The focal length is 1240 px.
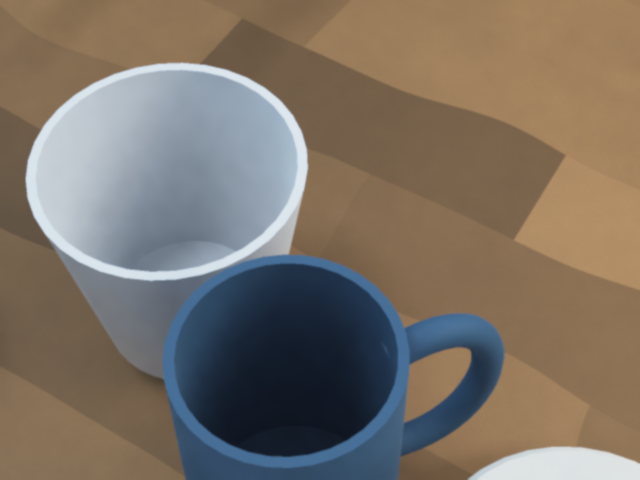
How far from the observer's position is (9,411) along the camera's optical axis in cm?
43.2

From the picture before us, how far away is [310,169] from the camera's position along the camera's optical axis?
1.626ft

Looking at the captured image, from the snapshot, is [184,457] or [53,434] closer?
[184,457]

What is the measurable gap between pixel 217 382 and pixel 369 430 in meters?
0.077

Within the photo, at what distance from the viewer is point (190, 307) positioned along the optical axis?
0.338m

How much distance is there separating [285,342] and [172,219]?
0.100 metres

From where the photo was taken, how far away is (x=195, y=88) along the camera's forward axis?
0.419m

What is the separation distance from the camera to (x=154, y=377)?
44.0 cm

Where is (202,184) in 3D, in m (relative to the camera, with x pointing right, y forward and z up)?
(-0.042, 0.449, 0.020)

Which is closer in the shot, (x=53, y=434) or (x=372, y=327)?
(x=372, y=327)

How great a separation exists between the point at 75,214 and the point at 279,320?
9.3 centimetres

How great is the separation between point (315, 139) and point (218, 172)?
0.237 ft

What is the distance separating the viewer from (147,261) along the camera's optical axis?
46.5 cm

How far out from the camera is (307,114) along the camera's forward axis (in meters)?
0.513

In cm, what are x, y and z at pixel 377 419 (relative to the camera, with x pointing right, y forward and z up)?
(1.5, 31.7, -4.6)

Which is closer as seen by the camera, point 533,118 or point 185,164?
point 185,164

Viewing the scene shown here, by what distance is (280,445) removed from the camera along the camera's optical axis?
0.419 metres
